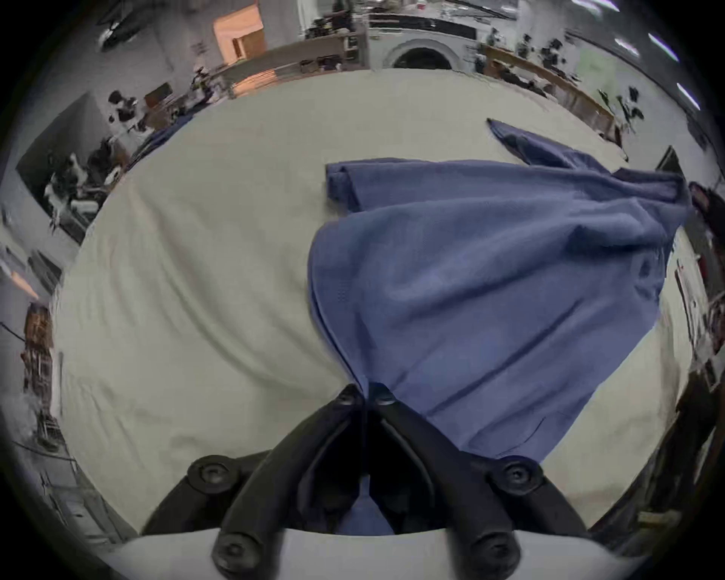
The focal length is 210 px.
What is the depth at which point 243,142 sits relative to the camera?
0.230m

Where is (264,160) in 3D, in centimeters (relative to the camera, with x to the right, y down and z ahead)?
(-11.1, -14.7, 19.7)

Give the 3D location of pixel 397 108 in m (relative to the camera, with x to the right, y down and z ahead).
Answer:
(0.051, -0.269, 0.240)

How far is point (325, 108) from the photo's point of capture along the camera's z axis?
0.844 ft

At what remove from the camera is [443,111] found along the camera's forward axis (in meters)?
0.235

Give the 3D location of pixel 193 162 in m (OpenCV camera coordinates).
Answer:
(-0.271, -0.205, 0.233)

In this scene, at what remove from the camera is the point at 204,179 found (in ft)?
0.652

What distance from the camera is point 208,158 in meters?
0.227

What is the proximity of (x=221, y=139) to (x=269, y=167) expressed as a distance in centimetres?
20.8

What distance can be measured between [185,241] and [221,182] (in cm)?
8.2

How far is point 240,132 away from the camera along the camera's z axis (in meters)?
0.256

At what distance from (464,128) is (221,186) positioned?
1.006 feet

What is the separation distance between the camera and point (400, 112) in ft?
0.764

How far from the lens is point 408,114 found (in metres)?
0.227

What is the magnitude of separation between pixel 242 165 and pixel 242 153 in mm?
40

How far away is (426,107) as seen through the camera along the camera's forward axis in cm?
24.3
